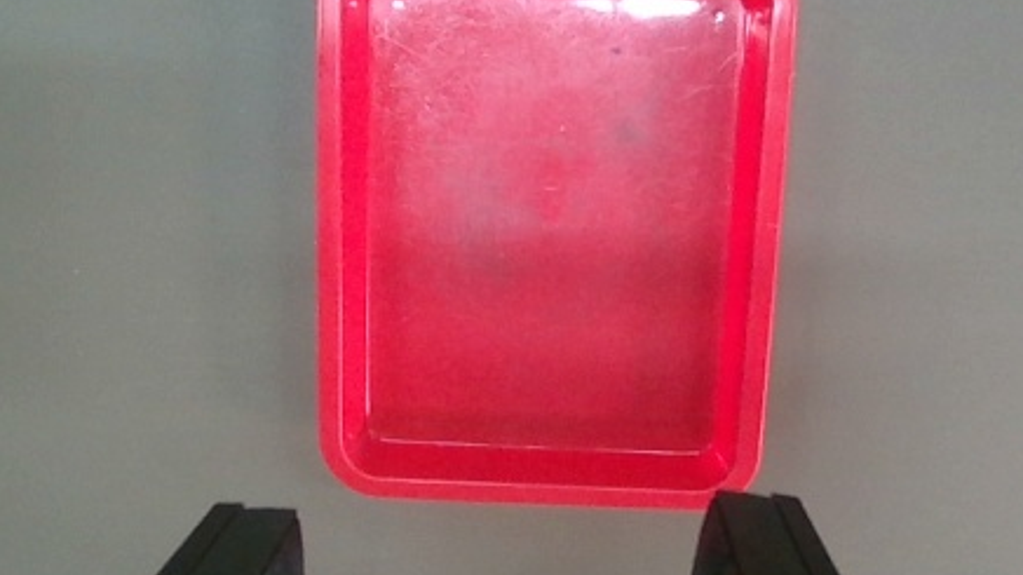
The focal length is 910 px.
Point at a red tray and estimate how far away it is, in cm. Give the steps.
Pixel: (554, 106)
Edge pixels: (320, 209), (778, 226)
Size in pixels = √((778 - 320)² + (226 - 209)²) = 458 px
Real size ≈ 26.2 cm
Distance from the camera = focal length × real size / size in pixels = 910 × 26.2 / 458 = 52.1 cm
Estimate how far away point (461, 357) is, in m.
0.561
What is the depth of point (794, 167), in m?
0.542
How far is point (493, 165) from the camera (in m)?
0.542
